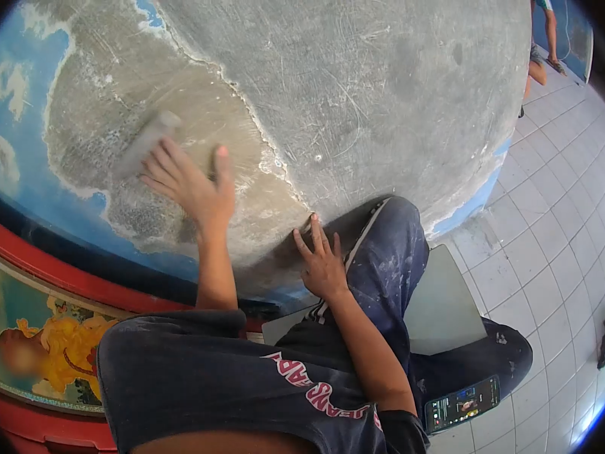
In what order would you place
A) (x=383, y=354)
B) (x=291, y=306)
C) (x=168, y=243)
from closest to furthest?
(x=383, y=354) → (x=168, y=243) → (x=291, y=306)

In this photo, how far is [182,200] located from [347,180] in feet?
0.981

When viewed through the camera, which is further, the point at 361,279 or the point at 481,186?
the point at 481,186

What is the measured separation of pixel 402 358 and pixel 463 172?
515 millimetres

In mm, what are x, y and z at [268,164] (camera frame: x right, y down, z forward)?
(-53, -97, 354)

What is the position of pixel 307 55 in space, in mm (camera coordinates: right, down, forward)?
(7, -202, 221)

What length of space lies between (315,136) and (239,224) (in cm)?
23.6

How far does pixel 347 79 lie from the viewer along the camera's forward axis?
0.852 feet

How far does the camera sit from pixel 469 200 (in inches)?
27.94

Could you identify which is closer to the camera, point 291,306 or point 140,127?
point 140,127

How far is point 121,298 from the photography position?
0.367 metres

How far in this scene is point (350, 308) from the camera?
39.1 cm

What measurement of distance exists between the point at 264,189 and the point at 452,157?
1.481 ft

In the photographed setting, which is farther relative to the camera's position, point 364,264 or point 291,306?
point 291,306

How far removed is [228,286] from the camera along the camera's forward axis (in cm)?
37.2

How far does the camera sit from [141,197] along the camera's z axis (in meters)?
0.318

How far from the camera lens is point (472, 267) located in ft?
2.499

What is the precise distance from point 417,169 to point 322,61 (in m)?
0.344

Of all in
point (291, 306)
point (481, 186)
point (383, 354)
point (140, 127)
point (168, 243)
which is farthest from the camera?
point (291, 306)

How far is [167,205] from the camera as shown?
351mm

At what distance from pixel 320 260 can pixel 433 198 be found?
1.336ft

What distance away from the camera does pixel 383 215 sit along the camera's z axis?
468mm

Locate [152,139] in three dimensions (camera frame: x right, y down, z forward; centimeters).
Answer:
(-17.8, -10.5, 22.1)
